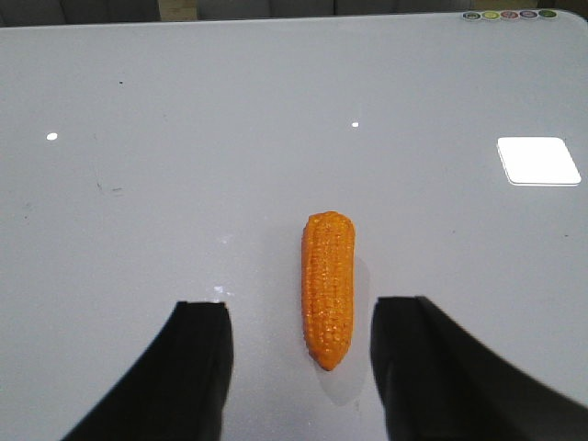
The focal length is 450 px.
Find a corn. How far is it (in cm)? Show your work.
Pixel: (329, 233)
Edges: (326, 369), (328, 211)
Apparent size = sqrt((328 - 326)^2 + (369 - 211)^2) = 158 px
Physical size ≈ 13.1 cm
Depth = focal length * physical size / apparent size = 450 * 13.1 / 158 = 37.3 cm
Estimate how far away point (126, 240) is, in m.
0.437
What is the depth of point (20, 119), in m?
0.585
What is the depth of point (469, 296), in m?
0.378
